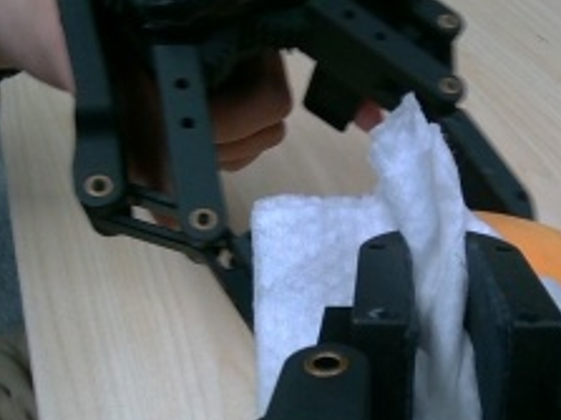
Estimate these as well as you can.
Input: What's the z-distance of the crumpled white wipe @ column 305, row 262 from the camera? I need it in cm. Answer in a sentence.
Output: In this image, the depth of the crumpled white wipe @ column 305, row 262 is roughly 10.2 cm.
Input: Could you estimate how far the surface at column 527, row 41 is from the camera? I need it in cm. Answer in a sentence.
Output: The camera sees the surface at column 527, row 41 at a depth of 36.1 cm.
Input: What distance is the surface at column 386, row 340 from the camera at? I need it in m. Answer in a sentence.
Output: Along the camera's viewing axis, the surface at column 386, row 340 is 0.069 m out.
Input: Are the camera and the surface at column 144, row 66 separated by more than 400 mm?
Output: no
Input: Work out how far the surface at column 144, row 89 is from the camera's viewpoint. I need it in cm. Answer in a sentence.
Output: The surface at column 144, row 89 appears at a camera distance of 15.2 cm.
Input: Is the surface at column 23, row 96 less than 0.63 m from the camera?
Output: yes
